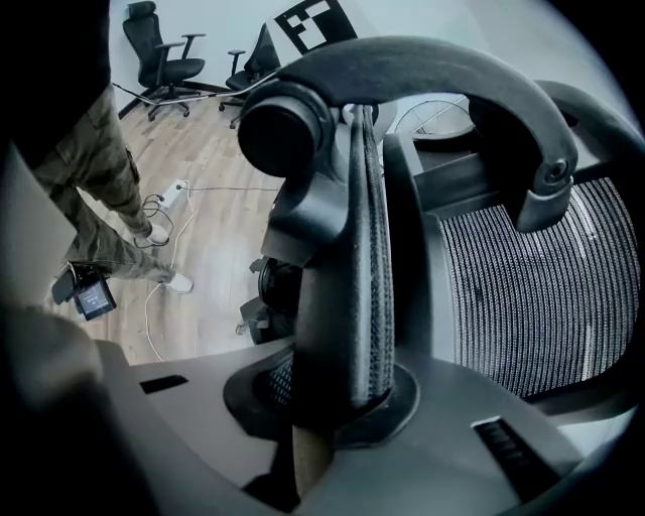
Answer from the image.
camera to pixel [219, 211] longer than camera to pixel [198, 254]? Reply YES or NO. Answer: YES
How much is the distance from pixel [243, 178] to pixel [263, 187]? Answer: 18.2 centimeters
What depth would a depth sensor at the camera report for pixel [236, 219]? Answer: 98.2 centimeters
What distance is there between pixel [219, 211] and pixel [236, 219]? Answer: 13.6 centimeters
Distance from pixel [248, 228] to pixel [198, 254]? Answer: 38.2 centimeters
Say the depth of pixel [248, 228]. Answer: 101.6 centimeters
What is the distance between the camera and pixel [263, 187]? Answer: 115.7 centimeters
